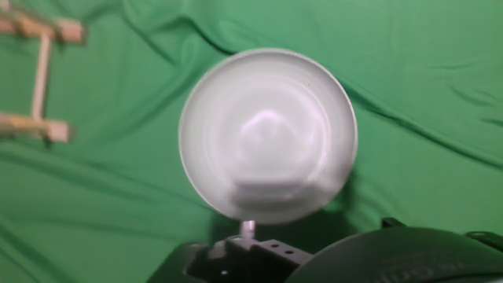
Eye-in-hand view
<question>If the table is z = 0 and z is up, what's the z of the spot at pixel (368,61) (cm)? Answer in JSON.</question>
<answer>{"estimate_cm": 0.0}</answer>
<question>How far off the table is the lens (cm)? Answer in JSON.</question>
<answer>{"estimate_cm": 41.8}</answer>
